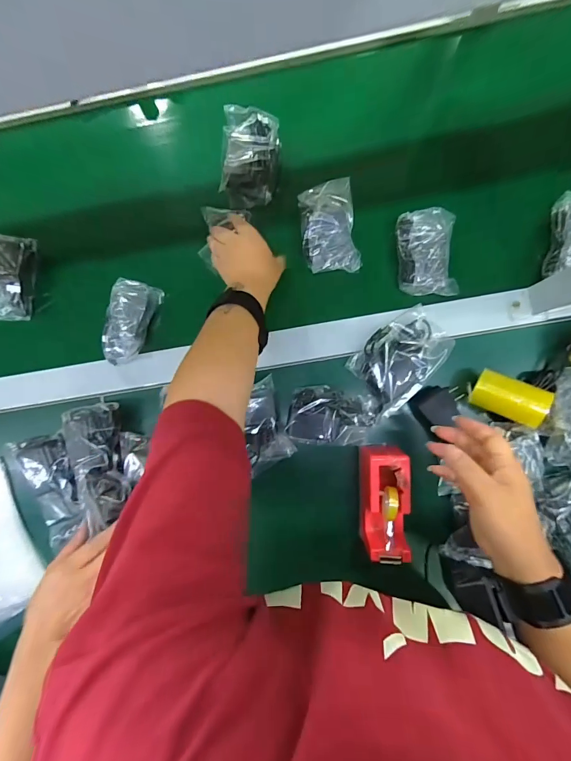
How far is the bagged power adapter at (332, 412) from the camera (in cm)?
47.5
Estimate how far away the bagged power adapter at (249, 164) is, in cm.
52.6
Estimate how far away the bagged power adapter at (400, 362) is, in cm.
48.5
